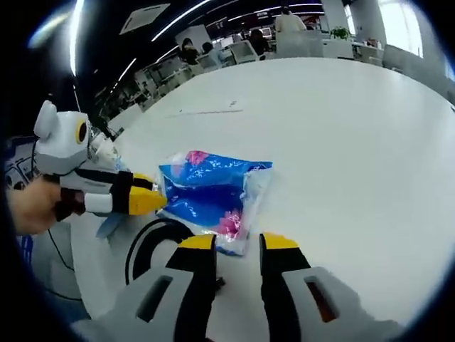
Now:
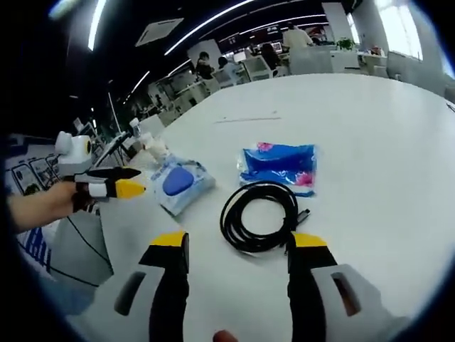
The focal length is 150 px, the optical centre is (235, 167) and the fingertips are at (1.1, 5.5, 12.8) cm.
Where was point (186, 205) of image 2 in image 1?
[112, 229]
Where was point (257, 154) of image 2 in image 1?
[177, 175]
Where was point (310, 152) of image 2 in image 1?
[241, 184]
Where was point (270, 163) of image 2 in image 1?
[187, 191]
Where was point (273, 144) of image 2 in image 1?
[208, 155]
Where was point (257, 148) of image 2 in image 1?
[186, 161]
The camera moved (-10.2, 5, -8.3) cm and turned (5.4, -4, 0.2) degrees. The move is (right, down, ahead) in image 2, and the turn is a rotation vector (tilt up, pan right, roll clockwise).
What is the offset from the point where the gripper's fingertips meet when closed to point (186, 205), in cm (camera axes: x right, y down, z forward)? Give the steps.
Match in image 1: (112, 229)
Lens distortion: too large to triangulate
Depth ~ 27.5 cm
Right of the camera ~ -9.5 cm
Down from the camera ~ 7.4 cm
Offset = (right, down, depth) - fingertips = (-9.5, 7.4, 27.5) - (1.1, 5.5, 12.8) = (-10.6, 1.9, 14.7) cm
Between the fingers? no
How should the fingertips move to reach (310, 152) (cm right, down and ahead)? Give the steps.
Match in image 1: (241, 184)
Lens distortion: too large to triangulate
Depth ~ 20.5 cm
Right of the camera ~ 11.3 cm
Down from the camera ~ -2.3 cm
Offset = (right, down, depth) - fingertips = (11.3, -2.3, 20.5) - (1.1, 5.5, 12.8) = (10.2, -7.8, 7.7) cm
Between the fingers? no
